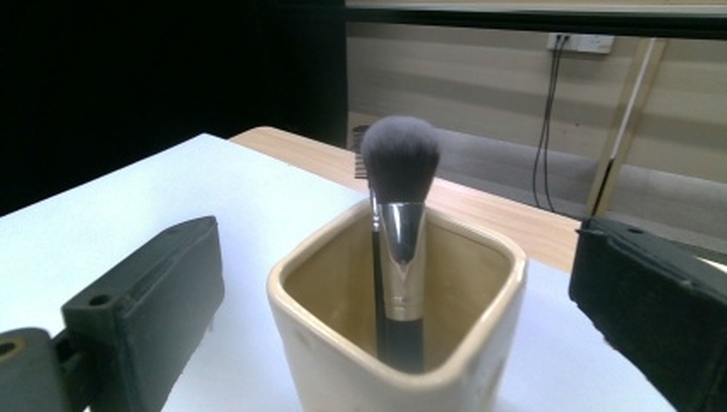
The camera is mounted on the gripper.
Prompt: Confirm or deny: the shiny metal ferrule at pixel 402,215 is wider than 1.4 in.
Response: no

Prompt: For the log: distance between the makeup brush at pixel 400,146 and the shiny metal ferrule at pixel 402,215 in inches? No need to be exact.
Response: 1 in

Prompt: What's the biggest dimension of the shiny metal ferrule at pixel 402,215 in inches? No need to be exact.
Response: 2 in

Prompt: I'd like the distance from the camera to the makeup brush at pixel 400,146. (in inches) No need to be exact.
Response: 6 in

